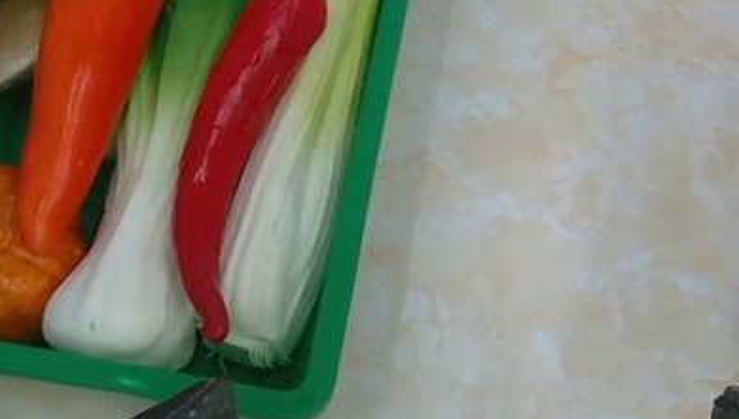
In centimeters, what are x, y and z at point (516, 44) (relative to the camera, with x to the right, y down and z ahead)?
(8.5, -9.4, 47.6)

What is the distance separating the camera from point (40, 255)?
330 millimetres

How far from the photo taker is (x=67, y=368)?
304 millimetres

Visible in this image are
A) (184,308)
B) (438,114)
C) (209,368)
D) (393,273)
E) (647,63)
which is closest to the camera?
(184,308)

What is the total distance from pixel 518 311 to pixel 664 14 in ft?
0.74

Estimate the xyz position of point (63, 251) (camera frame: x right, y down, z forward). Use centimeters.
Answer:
(-12.1, 1.8, 34.1)

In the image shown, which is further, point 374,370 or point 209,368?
point 374,370

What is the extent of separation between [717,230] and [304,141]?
0.23 m

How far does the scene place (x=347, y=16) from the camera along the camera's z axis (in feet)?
1.27

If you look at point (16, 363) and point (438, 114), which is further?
point (438, 114)

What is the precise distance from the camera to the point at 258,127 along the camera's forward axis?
1.170ft

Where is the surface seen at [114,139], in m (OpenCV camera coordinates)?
(-0.107, -0.029, 0.368)

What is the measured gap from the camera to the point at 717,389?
0.38 m

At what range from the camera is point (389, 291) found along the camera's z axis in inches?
15.57

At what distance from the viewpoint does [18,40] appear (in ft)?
1.21

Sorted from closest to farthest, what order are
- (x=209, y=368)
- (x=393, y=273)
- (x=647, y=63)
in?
(x=209, y=368) < (x=393, y=273) < (x=647, y=63)

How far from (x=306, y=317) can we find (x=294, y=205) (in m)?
0.05

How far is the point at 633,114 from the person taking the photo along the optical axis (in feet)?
1.50

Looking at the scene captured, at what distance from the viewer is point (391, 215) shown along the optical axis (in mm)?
416

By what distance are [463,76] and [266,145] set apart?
0.488 ft

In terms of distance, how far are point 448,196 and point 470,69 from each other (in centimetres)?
8.4

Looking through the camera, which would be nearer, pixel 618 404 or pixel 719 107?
pixel 618 404

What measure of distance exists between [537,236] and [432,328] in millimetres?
76
